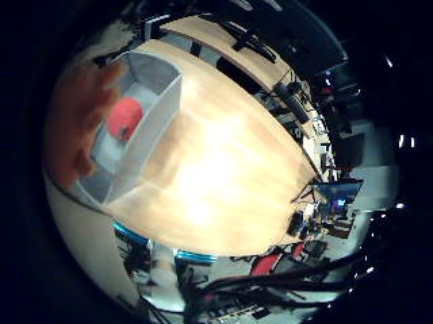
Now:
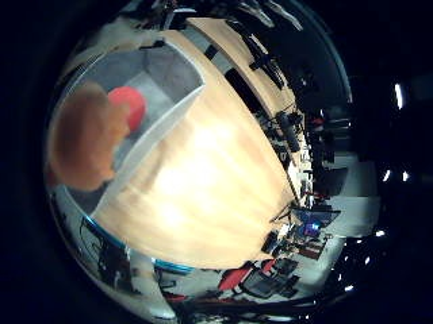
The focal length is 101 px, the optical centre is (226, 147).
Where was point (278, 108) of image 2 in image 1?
[274, 80]
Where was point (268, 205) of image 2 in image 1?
[288, 185]
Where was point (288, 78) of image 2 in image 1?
[277, 50]
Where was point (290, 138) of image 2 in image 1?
[294, 108]
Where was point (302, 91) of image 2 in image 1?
[294, 57]
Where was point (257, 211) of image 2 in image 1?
[275, 191]
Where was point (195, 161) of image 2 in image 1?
[198, 148]
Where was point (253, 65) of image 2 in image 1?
[236, 45]
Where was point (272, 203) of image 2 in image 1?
[291, 182]
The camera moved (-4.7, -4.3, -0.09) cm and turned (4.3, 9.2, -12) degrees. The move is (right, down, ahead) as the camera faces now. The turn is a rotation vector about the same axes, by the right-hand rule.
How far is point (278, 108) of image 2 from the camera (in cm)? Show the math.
In image 1: (274, 80)
Lens distortion: too large to triangulate
Depth ≈ 55.1 cm
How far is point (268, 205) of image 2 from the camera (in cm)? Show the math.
In image 1: (288, 185)
Lens distortion: too large to triangulate
Depth ≈ 53.7 cm
